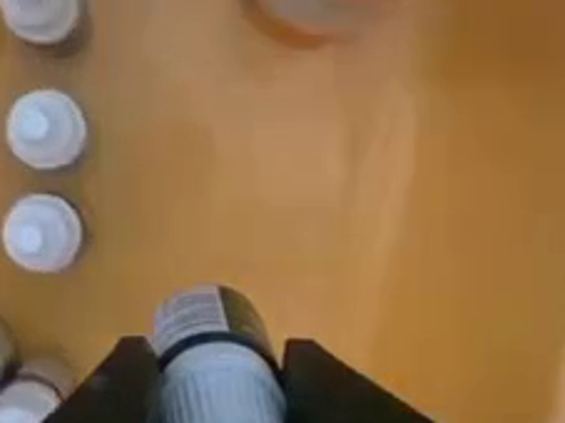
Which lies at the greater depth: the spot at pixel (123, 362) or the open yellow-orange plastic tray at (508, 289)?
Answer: The open yellow-orange plastic tray at (508, 289)
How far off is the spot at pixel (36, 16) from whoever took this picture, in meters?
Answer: About 0.169 meters
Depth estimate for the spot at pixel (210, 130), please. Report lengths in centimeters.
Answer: About 21.5 centimeters
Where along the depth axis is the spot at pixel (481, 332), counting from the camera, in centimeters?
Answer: About 18.0 centimeters
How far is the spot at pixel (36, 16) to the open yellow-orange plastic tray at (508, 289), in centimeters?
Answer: About 11.3 centimeters
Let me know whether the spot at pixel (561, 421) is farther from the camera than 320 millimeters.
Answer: No
